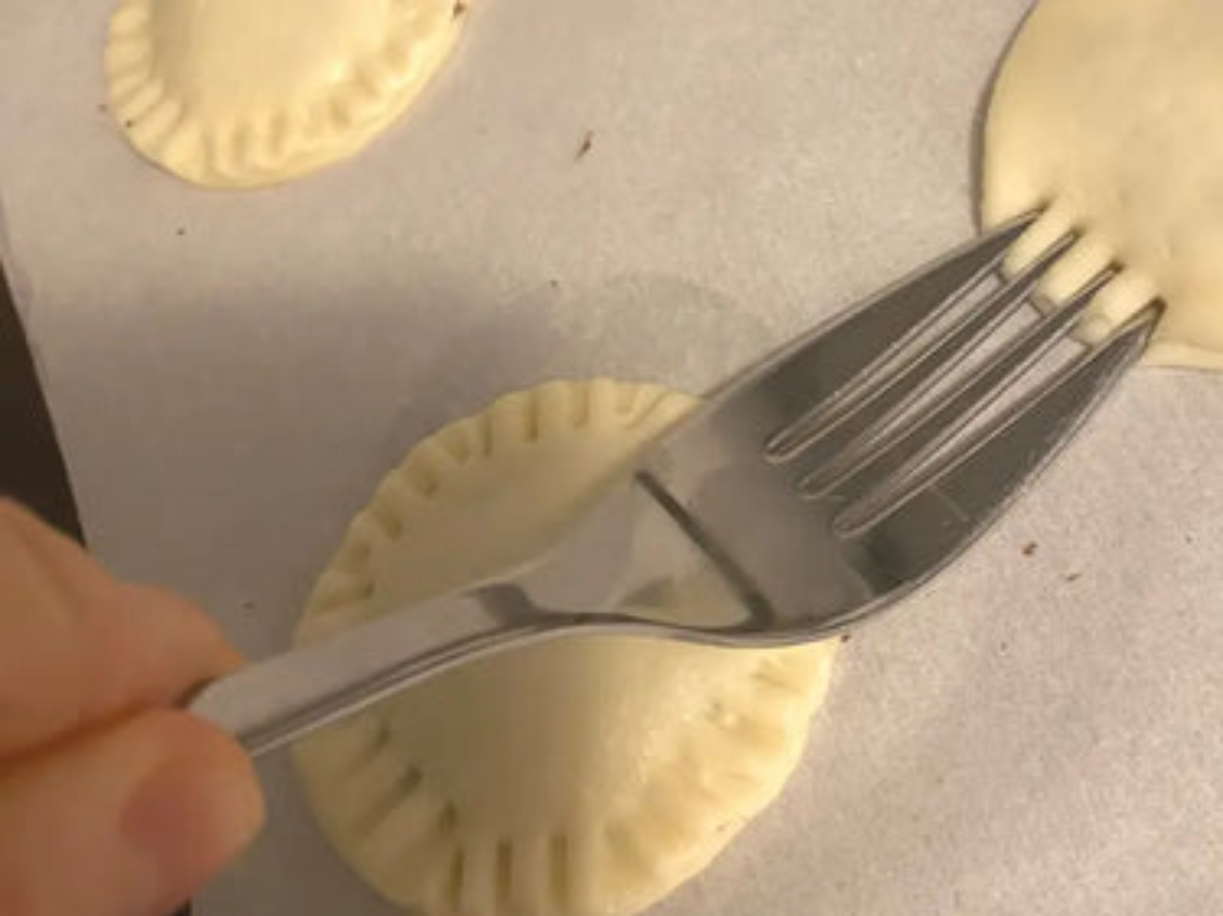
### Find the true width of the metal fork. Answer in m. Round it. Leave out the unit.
0.03

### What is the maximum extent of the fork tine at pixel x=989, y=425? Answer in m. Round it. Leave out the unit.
0.05

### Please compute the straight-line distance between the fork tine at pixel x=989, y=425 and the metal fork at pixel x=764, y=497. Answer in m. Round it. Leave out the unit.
0.03

